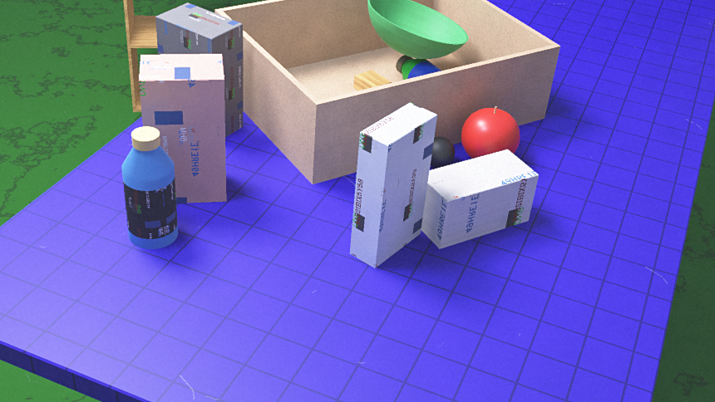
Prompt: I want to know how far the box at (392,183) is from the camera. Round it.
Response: 99 centimeters

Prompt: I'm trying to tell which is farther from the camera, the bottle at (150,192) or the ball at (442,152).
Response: the ball

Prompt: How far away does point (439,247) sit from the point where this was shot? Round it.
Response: 108 centimeters

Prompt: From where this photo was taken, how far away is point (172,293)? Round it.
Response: 99 centimeters

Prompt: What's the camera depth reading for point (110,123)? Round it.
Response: 250 centimeters

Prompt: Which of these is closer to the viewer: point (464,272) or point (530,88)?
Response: point (464,272)

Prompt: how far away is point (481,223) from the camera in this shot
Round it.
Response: 109 centimeters

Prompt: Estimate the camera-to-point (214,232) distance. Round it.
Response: 108 centimeters

